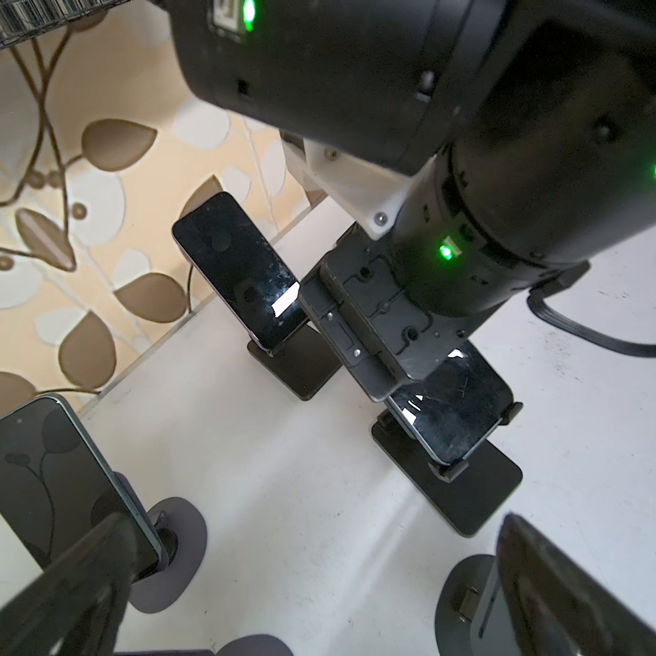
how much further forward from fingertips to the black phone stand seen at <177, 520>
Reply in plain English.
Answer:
The forward distance from the fingertips along the approach axis to the black phone stand seen at <177, 520> is 0.175 m.
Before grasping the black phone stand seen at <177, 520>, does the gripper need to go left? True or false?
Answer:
true
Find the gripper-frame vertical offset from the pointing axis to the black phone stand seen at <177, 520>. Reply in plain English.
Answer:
The up/down offset of the black phone stand seen at <177, 520> from the tool axis, in the end effector's frame, is 0.224 m down.
